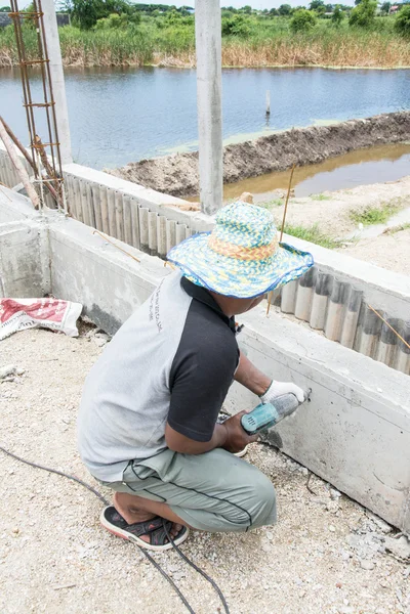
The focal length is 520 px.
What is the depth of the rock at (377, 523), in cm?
248.6
